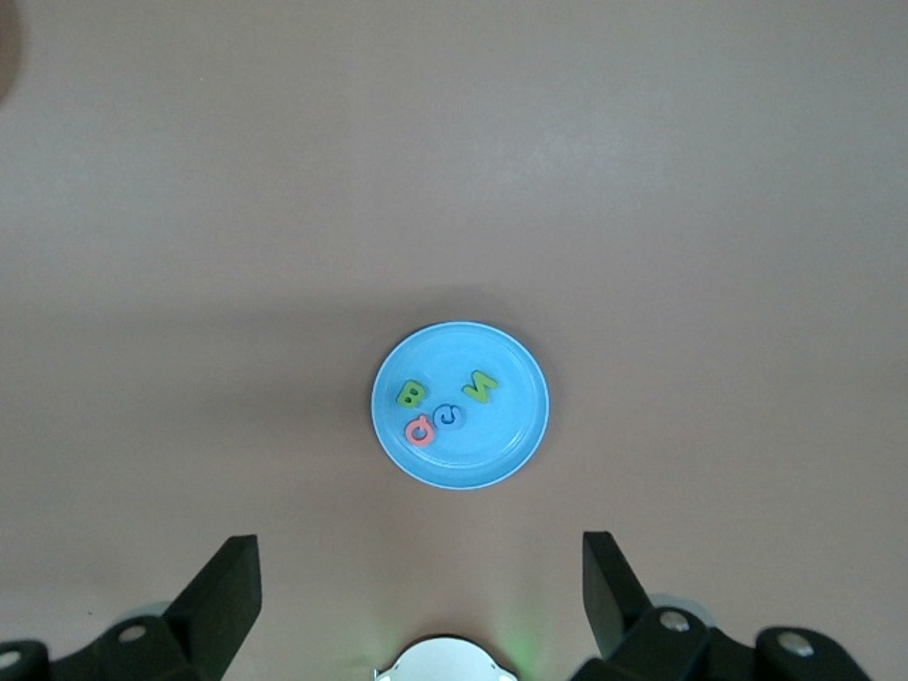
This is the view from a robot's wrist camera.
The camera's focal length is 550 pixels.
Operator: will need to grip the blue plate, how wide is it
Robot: About 0.197 m.
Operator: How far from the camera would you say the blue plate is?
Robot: About 0.630 m.
